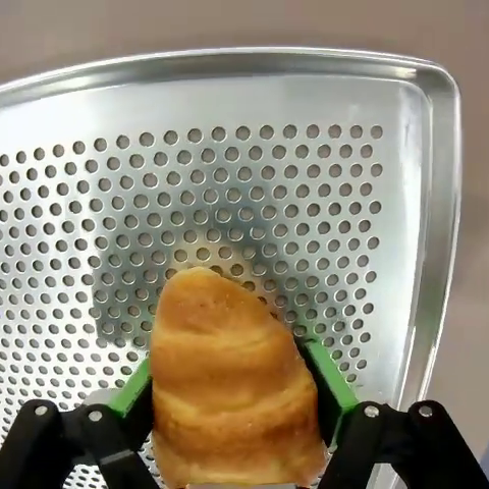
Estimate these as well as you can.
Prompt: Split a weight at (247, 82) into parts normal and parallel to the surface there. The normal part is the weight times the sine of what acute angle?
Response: Roughly 84°

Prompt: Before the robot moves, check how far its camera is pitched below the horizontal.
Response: Roughly 73°

